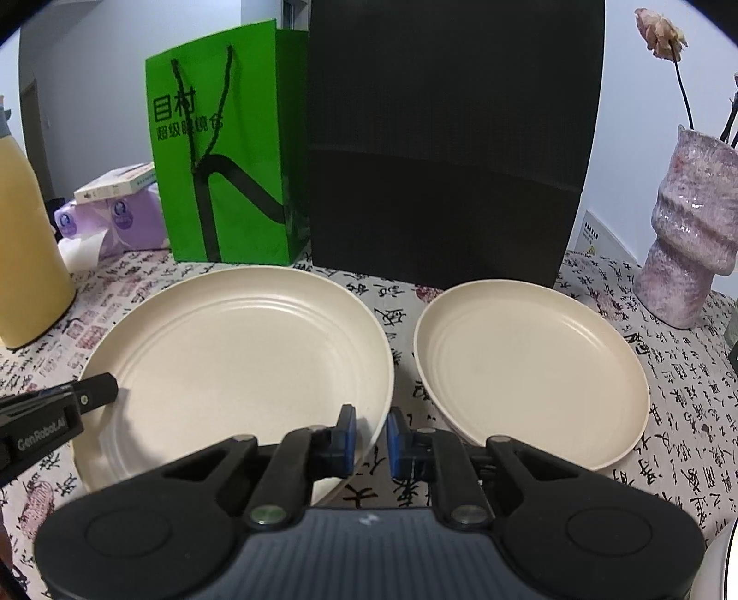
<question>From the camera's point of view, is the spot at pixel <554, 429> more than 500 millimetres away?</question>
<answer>No</answer>
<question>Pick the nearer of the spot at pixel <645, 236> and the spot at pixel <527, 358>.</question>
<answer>The spot at pixel <527, 358></answer>
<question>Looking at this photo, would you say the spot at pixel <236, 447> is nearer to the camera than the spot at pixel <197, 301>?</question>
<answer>Yes</answer>
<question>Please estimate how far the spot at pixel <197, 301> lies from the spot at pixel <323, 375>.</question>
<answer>113 millimetres</answer>
